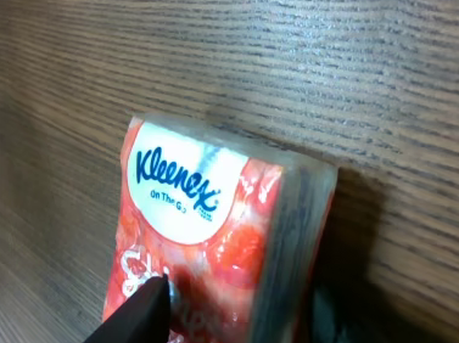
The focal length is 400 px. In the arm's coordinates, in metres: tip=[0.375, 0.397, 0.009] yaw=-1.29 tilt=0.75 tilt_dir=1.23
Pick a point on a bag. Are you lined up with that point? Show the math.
Bag: pixel (227, 195)
Spot straight below the gripper: (237, 295)
Error right in the image ≈ 0.007 m, after correcting for the viewing angle (in raw pixels, the point is left of the landing spot)
Error up in the image ≈ 0.026 m
Image right, in the arm's axes = (cos(yaw), sin(yaw)) = (cos(-1.29), sin(-1.29)) = (0.277, -0.961)
Image up, in the arm's axes = (-sin(yaw), cos(yaw)) = (0.961, 0.277)
Move = error right × image right + error up × image up = 0.007 × (0.277, -0.961) + 0.026 × (0.961, 0.277) = (0.027, 0.000) m
Target = tip + move = (0.375, 0.397) + (0.027, 0.000) = (0.402, 0.397) m
Length of the move = √(0.027² + 0.000²) = 0.027 m
Lined up (within 0.02 m)? 0.027 ≥ 0.02, so no
